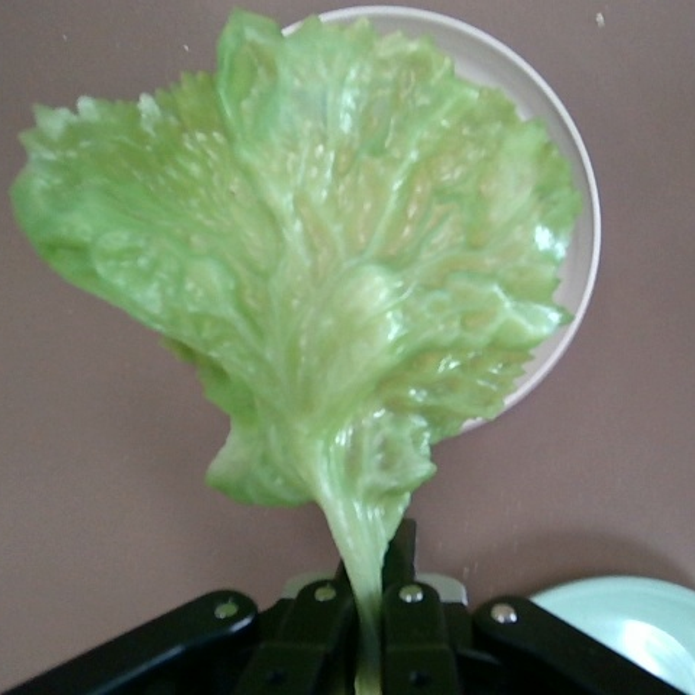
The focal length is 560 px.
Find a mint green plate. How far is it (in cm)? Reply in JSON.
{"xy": [662, 626], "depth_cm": 30.0}
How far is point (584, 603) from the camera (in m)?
0.285
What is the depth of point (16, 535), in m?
0.279
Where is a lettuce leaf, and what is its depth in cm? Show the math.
Position in the image: (335, 217)
Edge pixels: (199, 377), (486, 88)
Span in pixels = √((486 - 199)² + (377 - 88)²) = 407 px
True span ≈ 8.5 cm
Distance = focal length · true span / span in pixels = 560 · 8.5 / 407 = 11.7 cm
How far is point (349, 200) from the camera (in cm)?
10.8
